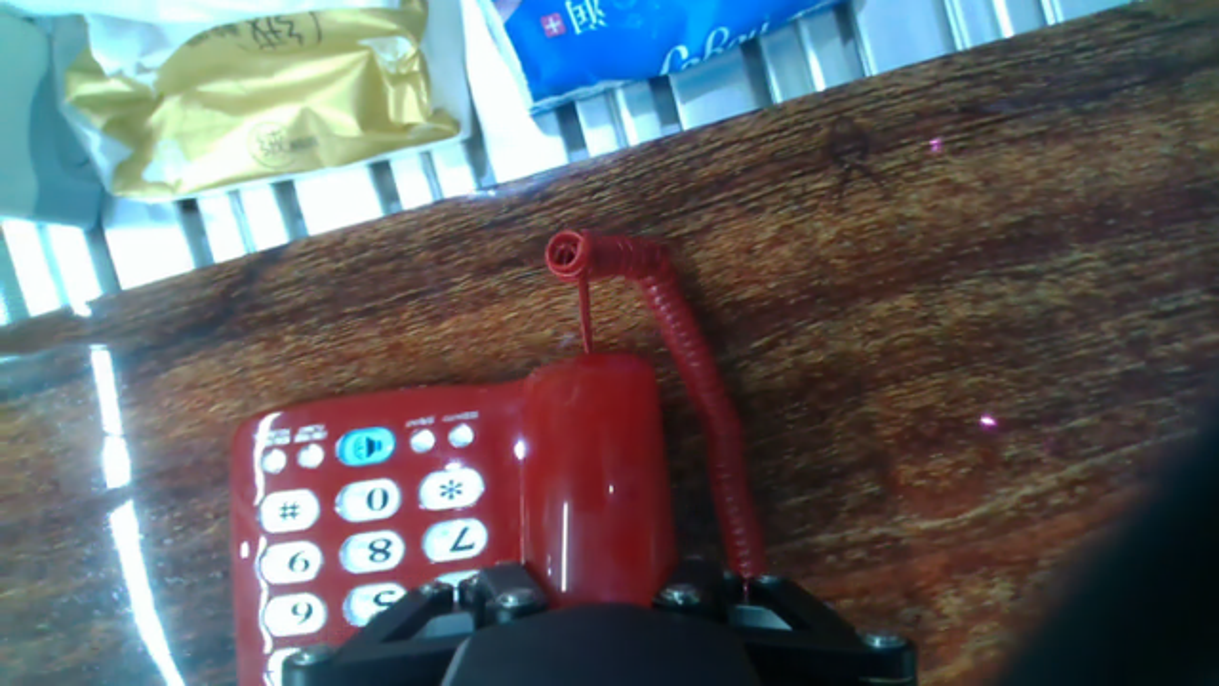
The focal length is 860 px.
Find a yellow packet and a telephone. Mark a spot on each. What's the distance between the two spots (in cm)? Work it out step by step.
Yellow packet: pixel (290, 94), depth: about 31.3 cm
Telephone: pixel (408, 486), depth: about 31.8 cm
Difference across the image: about 14.9 cm
Depth difference = 31.8 - 31.3 = 0.5 cm
Total distance = sqrt(difference across the image^2 + depth difference^2) = sqrt(14.9^2 + 0.5^2) = 14.9 cm
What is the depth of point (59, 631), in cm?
35.4
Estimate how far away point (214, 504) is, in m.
0.352
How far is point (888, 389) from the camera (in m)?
0.351
